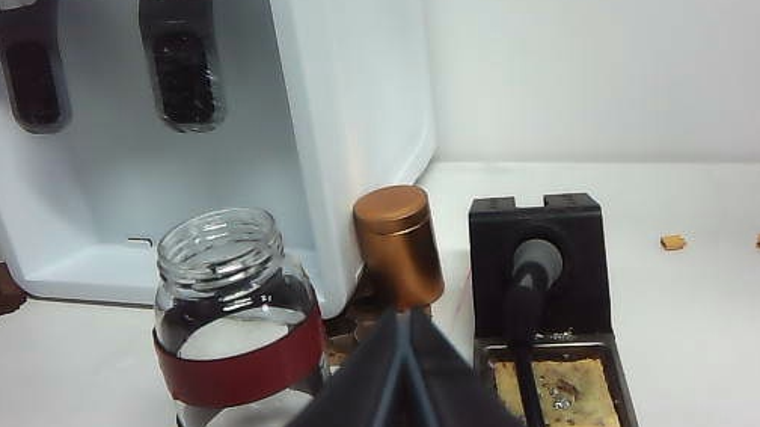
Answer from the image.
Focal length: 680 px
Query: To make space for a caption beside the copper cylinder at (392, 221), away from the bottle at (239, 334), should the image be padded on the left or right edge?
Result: right
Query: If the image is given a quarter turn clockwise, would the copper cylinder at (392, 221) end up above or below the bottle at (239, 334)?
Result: below
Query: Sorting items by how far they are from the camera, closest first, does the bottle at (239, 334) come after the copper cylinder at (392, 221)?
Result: no
